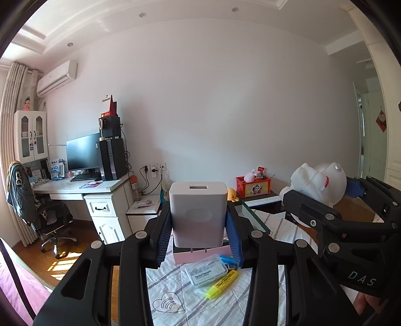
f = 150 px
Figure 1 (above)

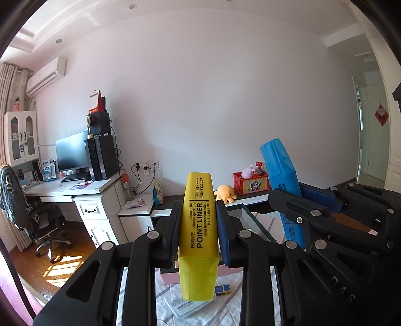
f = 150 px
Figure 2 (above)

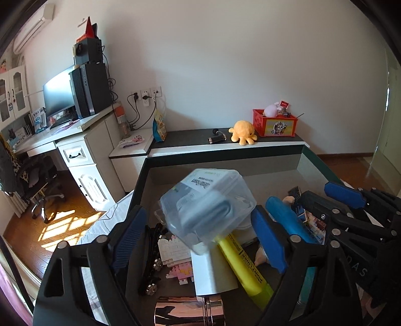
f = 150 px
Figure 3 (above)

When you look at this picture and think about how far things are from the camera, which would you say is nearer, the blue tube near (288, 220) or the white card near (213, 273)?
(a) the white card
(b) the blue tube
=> (a)
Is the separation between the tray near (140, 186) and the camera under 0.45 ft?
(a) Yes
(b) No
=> (b)
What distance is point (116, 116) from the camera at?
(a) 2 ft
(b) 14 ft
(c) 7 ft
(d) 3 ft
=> (d)
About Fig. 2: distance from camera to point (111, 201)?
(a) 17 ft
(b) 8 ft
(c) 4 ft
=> (c)
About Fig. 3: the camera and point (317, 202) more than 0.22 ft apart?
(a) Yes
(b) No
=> (a)
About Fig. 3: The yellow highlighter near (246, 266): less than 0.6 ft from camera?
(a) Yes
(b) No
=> (a)
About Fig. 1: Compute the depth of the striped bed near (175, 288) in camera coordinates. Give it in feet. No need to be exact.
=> 1 ft
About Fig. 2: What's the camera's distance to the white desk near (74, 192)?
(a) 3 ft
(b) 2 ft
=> (a)
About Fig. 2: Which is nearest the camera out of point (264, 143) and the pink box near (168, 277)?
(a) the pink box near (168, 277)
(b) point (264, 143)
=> (a)
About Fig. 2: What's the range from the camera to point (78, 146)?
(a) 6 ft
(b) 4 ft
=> (b)
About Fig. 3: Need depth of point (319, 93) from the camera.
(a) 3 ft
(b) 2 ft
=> (a)
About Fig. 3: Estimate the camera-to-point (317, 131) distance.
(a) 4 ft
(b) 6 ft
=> (a)
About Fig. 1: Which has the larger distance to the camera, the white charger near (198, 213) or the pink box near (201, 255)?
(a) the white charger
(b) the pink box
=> (b)
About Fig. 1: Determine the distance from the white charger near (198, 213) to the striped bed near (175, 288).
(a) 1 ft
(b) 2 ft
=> (a)
